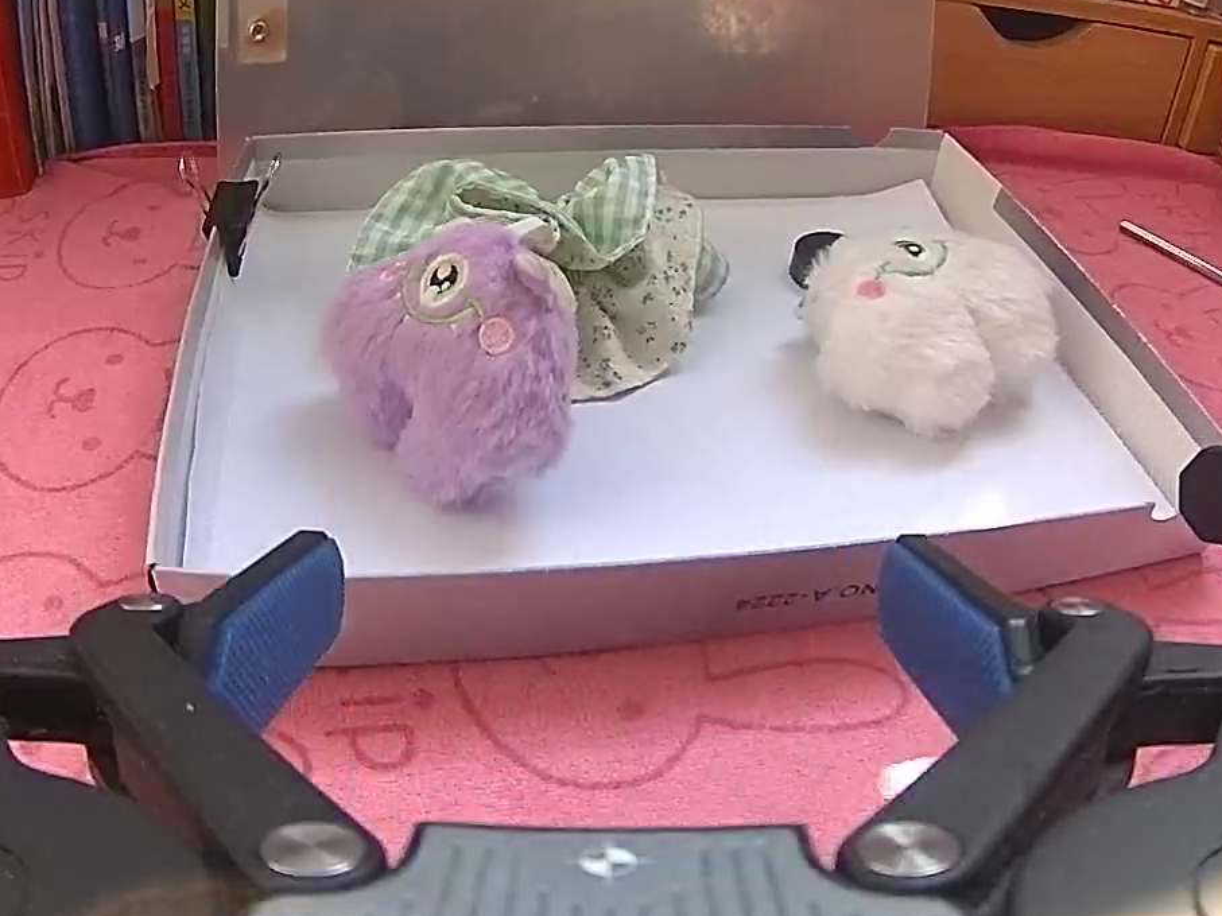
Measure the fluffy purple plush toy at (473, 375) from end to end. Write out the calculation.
Actual size ≈ 6.8 cm
Opposite edges: (411, 251), (524, 476)
Apparent size = sqrt((524 - 411)^2 + (476 - 251)^2) = 252 px
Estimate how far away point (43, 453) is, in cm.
26.5
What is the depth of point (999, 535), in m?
0.23
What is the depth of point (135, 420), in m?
0.28
